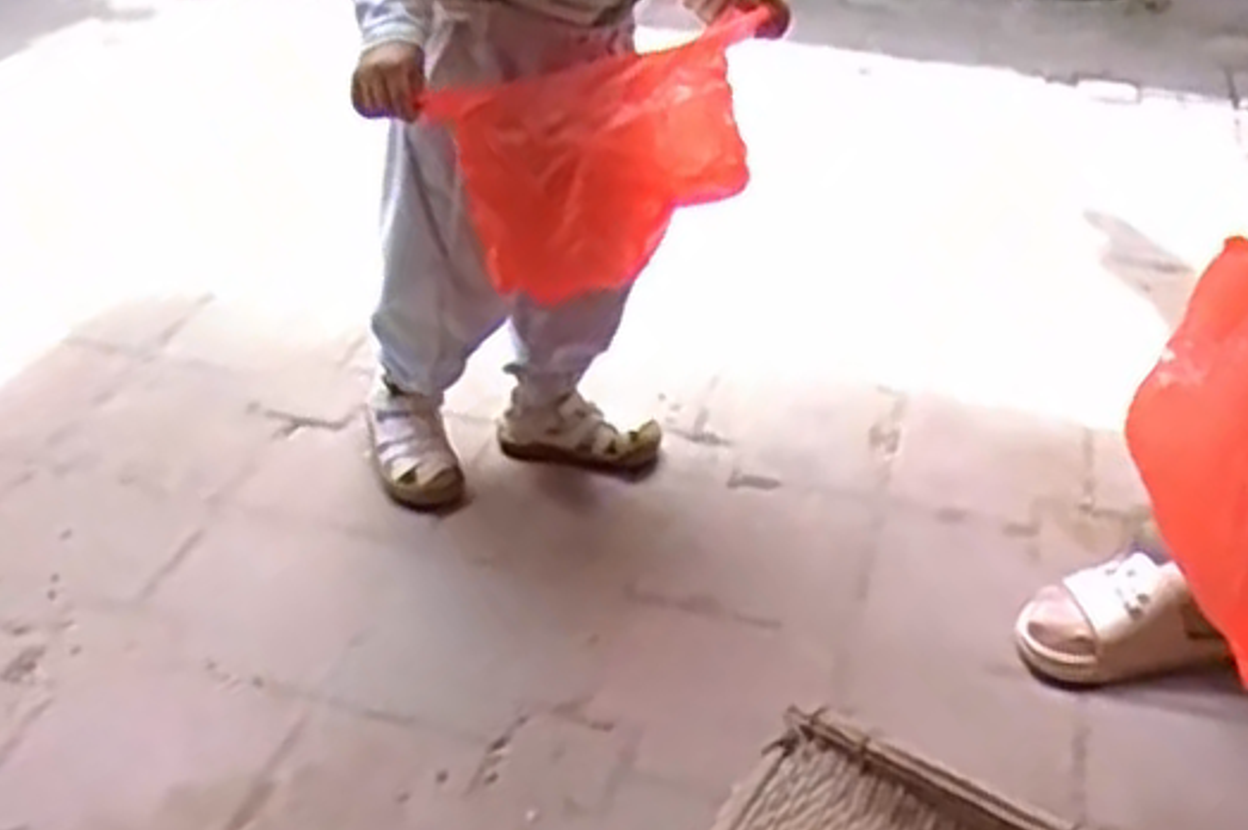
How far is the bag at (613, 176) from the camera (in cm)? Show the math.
Endpoints: (420, 113), (767, 18)
Physical size ≈ 30.7 cm
Size in the image = √((767 - 420)² + (113 - 18)²) = 360 px
Focal length ≈ 1510 px
Distance = focal length · physical size / size in the image = 1510 · 30.7 / 360 = 128.8 cm
